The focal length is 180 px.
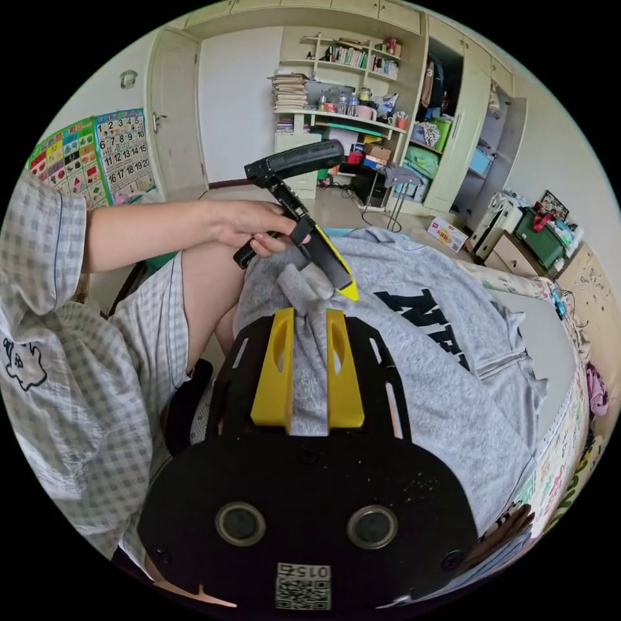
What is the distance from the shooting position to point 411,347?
227 mm

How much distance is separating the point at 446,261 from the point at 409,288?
7.82 inches

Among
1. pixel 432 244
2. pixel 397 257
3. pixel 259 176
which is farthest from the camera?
pixel 432 244

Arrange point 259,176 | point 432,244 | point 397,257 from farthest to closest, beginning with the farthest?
point 432,244, point 397,257, point 259,176

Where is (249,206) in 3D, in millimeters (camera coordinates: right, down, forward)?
(-76, -137, 197)

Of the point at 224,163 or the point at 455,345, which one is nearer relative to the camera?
the point at 455,345

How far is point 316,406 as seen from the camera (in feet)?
0.62

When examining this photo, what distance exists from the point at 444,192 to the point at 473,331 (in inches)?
92.05

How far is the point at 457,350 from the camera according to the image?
24.4 cm

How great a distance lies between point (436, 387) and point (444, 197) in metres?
2.53

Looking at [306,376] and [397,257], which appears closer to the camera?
[306,376]

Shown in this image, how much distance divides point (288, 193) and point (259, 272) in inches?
5.81

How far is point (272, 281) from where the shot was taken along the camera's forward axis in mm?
290

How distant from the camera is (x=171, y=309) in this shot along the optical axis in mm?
279

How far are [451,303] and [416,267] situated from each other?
4.33 inches

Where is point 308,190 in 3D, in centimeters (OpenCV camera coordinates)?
(-2.5, -133.4, 167.6)

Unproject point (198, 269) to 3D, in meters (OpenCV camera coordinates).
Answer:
(-0.209, -0.088, 0.299)

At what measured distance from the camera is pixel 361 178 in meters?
1.69

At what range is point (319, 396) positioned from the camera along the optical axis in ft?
0.64

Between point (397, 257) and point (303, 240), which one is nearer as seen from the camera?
point (303, 240)

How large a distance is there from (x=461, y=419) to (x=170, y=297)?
0.51 metres

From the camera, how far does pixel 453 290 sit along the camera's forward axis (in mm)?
334

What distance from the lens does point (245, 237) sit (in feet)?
0.76
